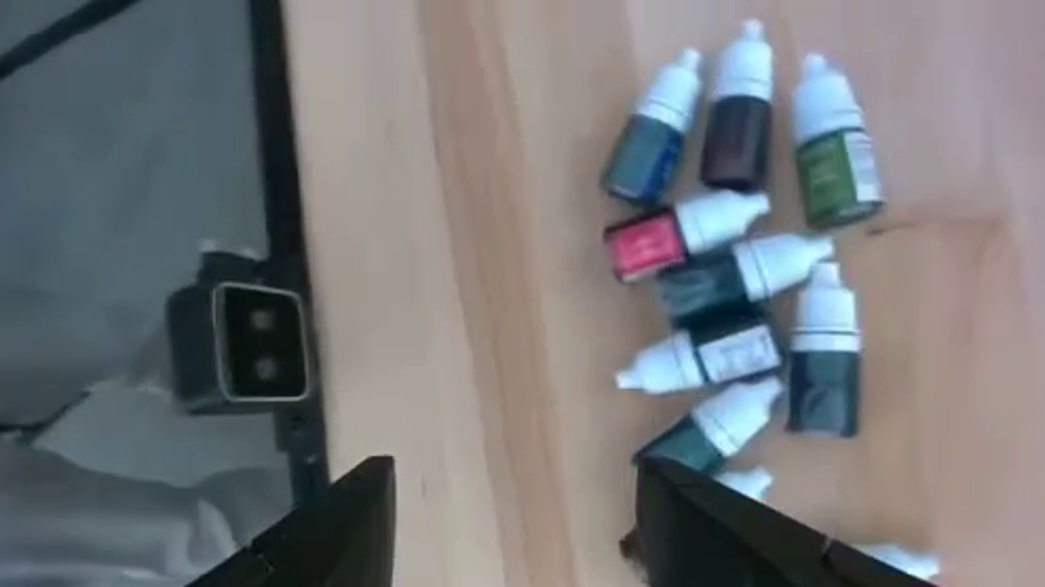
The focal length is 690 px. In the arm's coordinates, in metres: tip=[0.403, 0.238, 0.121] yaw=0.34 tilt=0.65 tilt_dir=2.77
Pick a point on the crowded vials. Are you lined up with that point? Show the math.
Crowded vials: at (744, 254)
Where the gripper would land if lowered vertically: (681, 452)
Error right in the picture ≈ 0.018 m
Error up in the picture ≈ 0.056 m
Picture right, in the arm's axes = (cos(yaw), sin(yaw)) = (cos(0.34), sin(0.34)) = (0.943, 0.333)
Picture up, in the arm's axes = (-sin(yaw), cos(yaw)) = (-0.333, 0.943)
Move = error right × picture right + error up × picture up = 0.018 × (0.943, 0.333) + 0.056 × (-0.333, 0.943) = (-0.002, 0.059) m
Target = tip + move = (0.403, 0.238) + (-0.002, 0.059) = (0.401, 0.297) m
Length of the move = √((-0.002)² + 0.059²) = 0.059 m
Lined up (within 0.02 m)? 0.059 ≥ 0.02, so no
